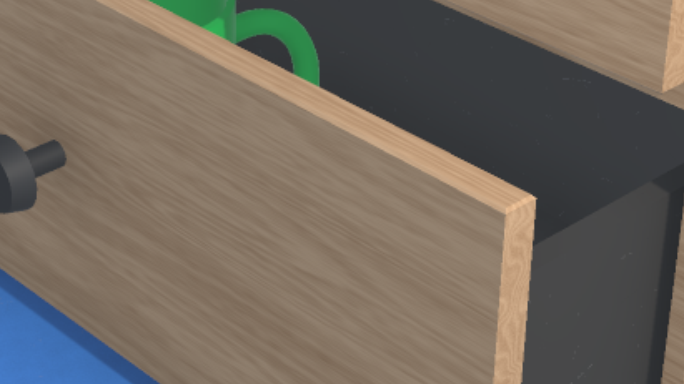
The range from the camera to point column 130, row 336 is sixty-five centimetres.
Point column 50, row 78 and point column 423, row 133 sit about twenty centimetres from each other.
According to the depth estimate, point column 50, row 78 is sixty-three centimetres from the camera.
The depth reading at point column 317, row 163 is fifty-four centimetres.
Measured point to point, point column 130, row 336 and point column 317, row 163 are fourteen centimetres apart.
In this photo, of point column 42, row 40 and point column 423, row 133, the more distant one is point column 423, row 133.
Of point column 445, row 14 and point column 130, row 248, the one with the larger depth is point column 445, row 14.
